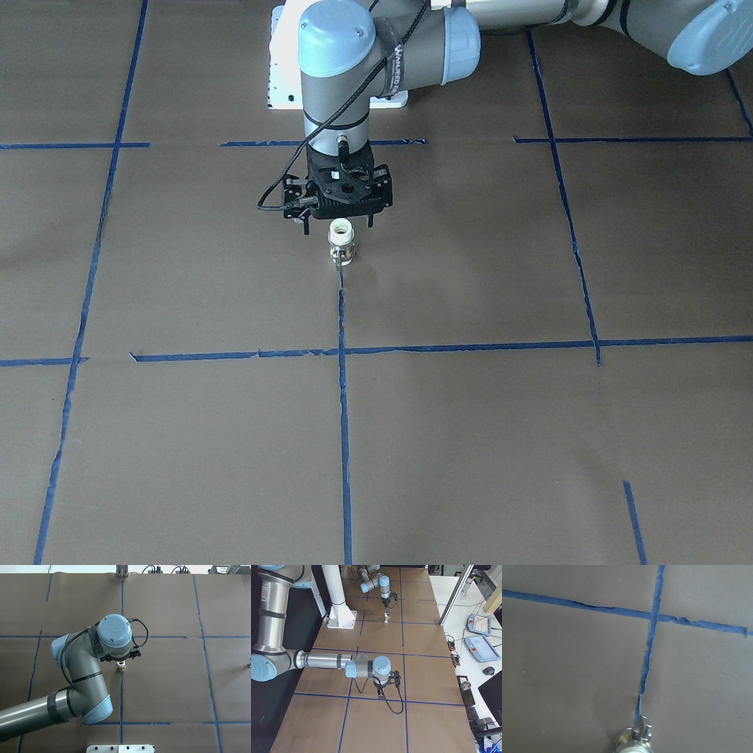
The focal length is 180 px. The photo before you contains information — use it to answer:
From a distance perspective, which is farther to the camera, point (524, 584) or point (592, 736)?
point (524, 584)

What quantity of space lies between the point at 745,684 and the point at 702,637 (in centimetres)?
8.4

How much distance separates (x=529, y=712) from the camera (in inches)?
9.09

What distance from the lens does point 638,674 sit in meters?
0.237

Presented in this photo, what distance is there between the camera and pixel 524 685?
0.234m

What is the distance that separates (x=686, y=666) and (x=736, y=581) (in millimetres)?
140

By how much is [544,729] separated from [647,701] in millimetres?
134

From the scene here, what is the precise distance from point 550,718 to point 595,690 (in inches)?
2.61

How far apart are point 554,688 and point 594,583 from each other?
0.151 m

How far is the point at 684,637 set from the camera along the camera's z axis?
243mm

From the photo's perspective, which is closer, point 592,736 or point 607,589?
point 592,736

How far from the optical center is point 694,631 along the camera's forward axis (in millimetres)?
244

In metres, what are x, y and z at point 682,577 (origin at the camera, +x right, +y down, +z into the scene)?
(0.075, -0.113, 0.252)

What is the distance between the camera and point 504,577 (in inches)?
9.83

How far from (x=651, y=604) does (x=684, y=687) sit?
11.8cm

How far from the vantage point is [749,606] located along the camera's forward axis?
0.249 metres

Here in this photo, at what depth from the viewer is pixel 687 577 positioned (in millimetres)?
252

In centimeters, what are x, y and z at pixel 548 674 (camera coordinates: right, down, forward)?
(-10.2, 1.8, 23.6)

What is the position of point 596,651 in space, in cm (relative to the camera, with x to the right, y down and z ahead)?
(-4.2, -1.1, 24.0)

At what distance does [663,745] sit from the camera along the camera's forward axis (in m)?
0.229
